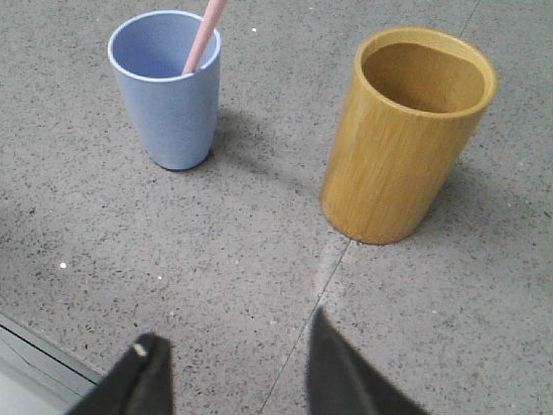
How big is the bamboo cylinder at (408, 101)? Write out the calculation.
Actual size ≈ 14.7 cm
Endpoints: (336, 226), (448, 34)
Apparent size = √((448 − 336)² + (226 − 34)²) = 222 px
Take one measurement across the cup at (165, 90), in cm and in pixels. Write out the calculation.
Actual size ≈ 6.9 cm
Endpoints: (120, 90), (218, 90)
Apparent size = 218 − 120 = 98 px
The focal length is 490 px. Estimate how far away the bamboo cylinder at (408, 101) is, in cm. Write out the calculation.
Distance = focal length × actual size ÷ apparent size = 490 × 14.7 ÷ 222 = 32.4 cm
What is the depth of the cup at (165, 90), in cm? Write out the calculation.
Distance = focal length × actual size ÷ apparent size = 490 × 6.9 ÷ 98 = 34.5 cm
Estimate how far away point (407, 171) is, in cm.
30.8
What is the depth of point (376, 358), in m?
0.329
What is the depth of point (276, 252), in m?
0.375
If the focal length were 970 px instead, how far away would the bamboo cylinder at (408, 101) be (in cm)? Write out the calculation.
Distance = focal length × actual size ÷ apparent size = 970 × 14.7 ÷ 222 = 64.2 cm
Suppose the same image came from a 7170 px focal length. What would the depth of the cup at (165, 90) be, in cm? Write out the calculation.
Distance = focal length × actual size ÷ apparent size = 7170 × 6.9 ÷ 98 = 504.8 cm
